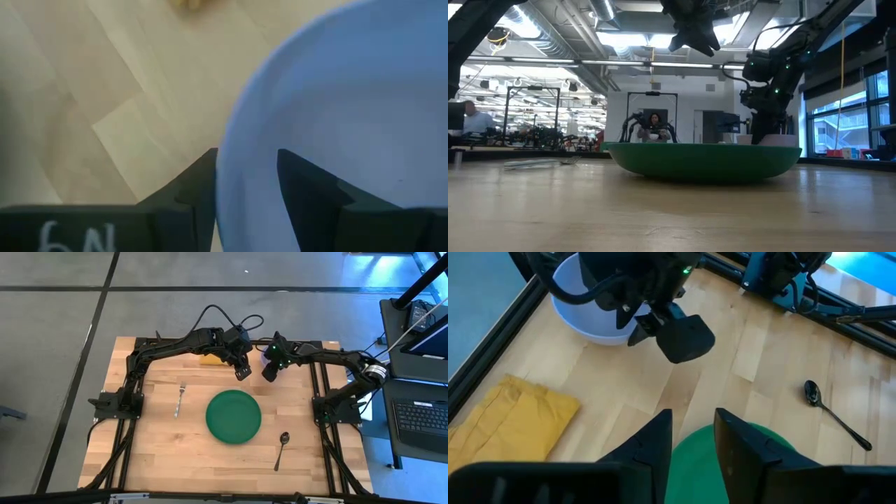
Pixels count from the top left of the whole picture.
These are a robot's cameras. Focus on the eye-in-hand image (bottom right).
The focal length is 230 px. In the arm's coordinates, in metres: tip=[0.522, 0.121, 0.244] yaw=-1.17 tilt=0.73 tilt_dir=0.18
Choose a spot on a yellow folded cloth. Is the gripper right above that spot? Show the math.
Yellow folded cloth: at (507, 416)
Going straight down, the gripper lands at: (650, 451)
Error right in the picture ~ -0.193 m
Error up in the picture ~ 0.041 m
Picture right, in the arm's axes = (cos(yaw), sin(yaw)) = (cos(-1.17), sin(-1.17)) = (0.390, -0.921)
Picture up, in the arm's axes = (-sin(yaw), cos(yaw)) = (0.921, 0.390)
Move = error right * picture right + error up * picture up = -0.193 * (0.390, -0.921) + 0.041 * (0.921, 0.390) = (-0.038, 0.194) m
Target = tip + move = (0.522, 0.121) + (-0.038, 0.194) = (0.484, 0.315) m
Length of the move = sqrt((-0.038)**2 + 0.194**2) = 0.198 m
Lined up (within 0.02 m)? 0.198 >= 0.02, so no
